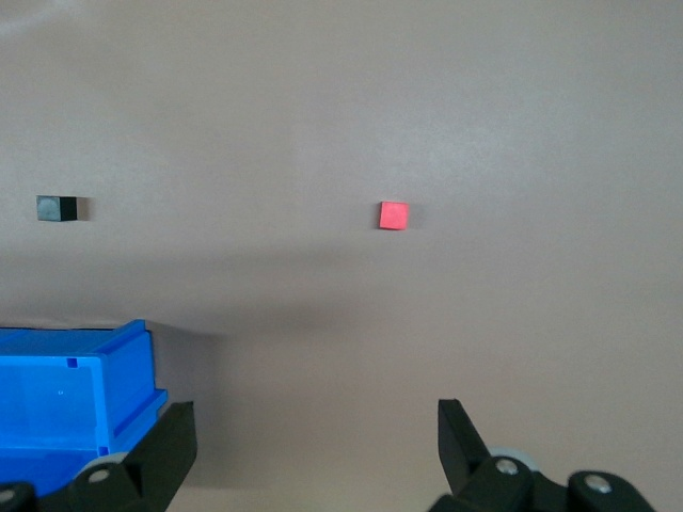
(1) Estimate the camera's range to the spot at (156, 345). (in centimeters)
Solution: 64.5 cm
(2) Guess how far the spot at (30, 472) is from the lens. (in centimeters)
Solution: 63.5 cm
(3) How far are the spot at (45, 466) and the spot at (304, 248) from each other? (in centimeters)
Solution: 53.8 cm
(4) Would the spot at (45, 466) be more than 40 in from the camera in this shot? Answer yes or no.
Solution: no
